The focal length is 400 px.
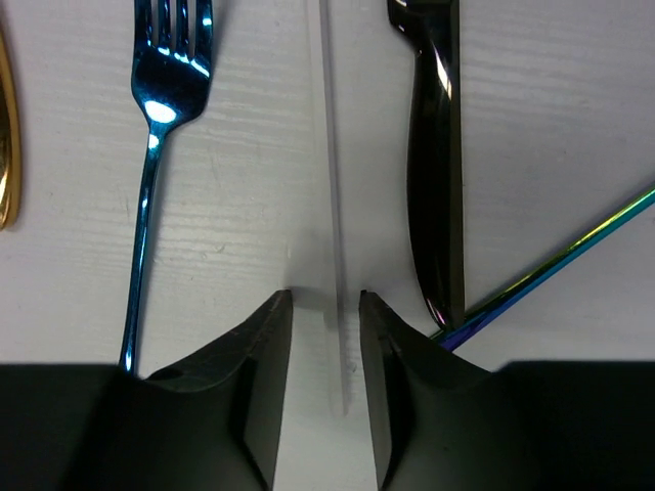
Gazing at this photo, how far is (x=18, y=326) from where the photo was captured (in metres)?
0.167

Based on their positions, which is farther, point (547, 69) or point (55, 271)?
point (55, 271)

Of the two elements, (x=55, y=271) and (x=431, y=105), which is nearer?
(x=431, y=105)

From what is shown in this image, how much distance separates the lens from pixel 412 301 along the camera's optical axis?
5.79 inches

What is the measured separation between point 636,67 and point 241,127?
4.51 inches

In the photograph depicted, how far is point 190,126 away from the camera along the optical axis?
12.8 cm

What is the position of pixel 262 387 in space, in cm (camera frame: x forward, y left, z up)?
(8.6, 1.3, -3.1)

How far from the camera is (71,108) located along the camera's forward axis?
128 millimetres

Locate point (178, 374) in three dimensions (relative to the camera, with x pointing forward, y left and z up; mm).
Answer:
(73, 26, -24)

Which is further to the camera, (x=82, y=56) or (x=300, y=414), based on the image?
(x=300, y=414)

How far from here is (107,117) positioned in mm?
128

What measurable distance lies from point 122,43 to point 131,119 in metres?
0.022

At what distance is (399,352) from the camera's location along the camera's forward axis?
87mm

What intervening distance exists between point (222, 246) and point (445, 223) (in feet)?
0.253

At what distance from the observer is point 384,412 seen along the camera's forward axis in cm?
8.2

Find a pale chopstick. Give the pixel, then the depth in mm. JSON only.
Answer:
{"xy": [330, 153], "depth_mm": 128}

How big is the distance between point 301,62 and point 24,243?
0.124m

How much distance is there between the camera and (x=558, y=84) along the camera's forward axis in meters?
0.114
